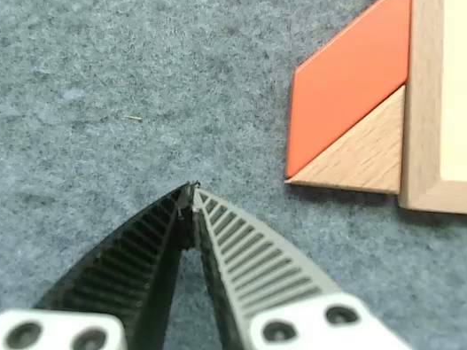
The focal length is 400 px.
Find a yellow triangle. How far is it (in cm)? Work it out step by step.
Position in the image: (361, 161)
Opposite edges: (344, 133), (393, 192)
Size in pixels = sqrt((393 - 344)^2 + (192 - 133)^2) = 77 px
Actual size ≈ 2.3 cm
Depth = focal length * actual size / size in pixels = 400 * 2.3 / 77 = 11.9 cm
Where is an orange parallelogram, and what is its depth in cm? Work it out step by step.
Position in the image: (354, 73)
Opposite edges: (323, 46), (374, 107)
Size in pixels = sqrt((374 - 323)^2 + (107 - 46)^2) = 80 px
Actual size ≈ 2.4 cm
Depth = focal length * actual size / size in pixels = 400 * 2.4 / 80 = 12.0 cm
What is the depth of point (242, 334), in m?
0.074
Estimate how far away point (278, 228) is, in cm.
13.2
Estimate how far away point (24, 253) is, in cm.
13.7
